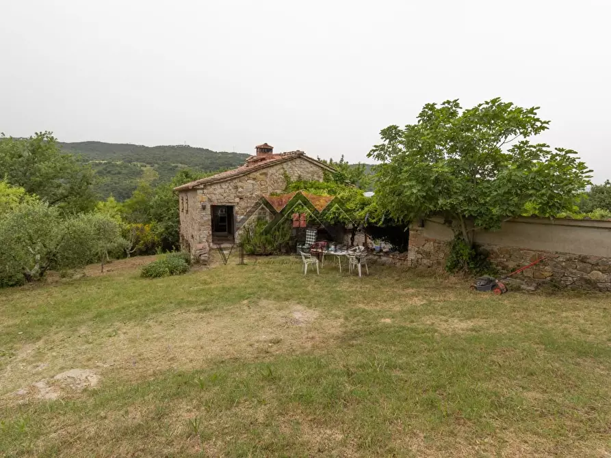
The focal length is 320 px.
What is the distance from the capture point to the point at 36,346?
5.13 meters

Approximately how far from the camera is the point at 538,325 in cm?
520

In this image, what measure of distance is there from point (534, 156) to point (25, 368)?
10024 mm

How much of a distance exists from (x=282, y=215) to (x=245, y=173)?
2.34 m

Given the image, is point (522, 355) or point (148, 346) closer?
point (522, 355)

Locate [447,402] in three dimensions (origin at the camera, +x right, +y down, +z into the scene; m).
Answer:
(1.38, 1.68, 3.14)

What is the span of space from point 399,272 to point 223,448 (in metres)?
7.64

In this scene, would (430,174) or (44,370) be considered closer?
(44,370)

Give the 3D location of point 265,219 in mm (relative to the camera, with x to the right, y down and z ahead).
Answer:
(-1707, -427, 13969)

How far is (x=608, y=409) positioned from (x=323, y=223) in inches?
413

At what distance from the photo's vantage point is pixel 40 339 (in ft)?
17.9

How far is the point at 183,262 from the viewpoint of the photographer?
448 inches

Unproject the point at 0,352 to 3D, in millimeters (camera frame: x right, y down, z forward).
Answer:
(-4650, 1882, 4949)

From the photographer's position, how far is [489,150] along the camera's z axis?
305 inches

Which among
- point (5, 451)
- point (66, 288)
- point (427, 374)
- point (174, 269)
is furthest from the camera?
point (174, 269)

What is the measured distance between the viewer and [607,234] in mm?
6637

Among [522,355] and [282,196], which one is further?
[282,196]

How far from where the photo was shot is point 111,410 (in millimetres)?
3211

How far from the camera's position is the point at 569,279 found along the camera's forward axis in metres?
7.09

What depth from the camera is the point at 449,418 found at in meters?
2.91

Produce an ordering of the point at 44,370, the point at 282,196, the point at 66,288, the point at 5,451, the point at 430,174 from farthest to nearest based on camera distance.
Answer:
the point at 282,196
the point at 66,288
the point at 430,174
the point at 44,370
the point at 5,451

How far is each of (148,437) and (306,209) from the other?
1044 cm

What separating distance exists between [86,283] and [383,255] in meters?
9.44
